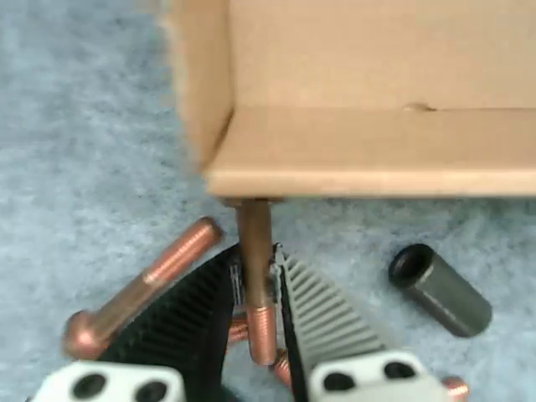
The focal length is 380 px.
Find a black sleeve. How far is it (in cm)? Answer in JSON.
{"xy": [439, 289], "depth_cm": 12.3}
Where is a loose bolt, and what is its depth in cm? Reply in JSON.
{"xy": [143, 284], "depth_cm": 13.4}
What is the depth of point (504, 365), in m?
0.155
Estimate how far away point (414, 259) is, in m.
0.131
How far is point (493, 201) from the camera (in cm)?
12.4
